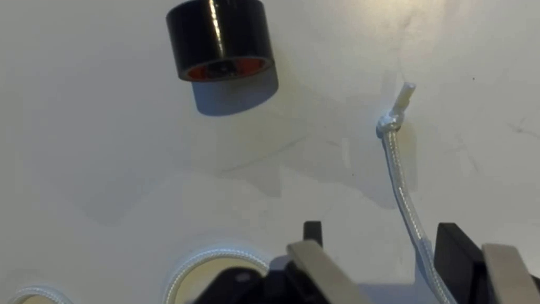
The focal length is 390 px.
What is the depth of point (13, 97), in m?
0.228
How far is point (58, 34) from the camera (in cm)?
21.8
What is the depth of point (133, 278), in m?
0.233
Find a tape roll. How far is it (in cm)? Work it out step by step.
Location: (218, 33)
Edge pixels: (172, 46), (267, 29)
Span in the image = √((267 - 172)² + (46 - 29)²) = 97 px
Real span ≈ 4.3 cm
Distance from the camera = focal length · real span / span in the image = 390 · 4.3 / 97 = 17.3 cm
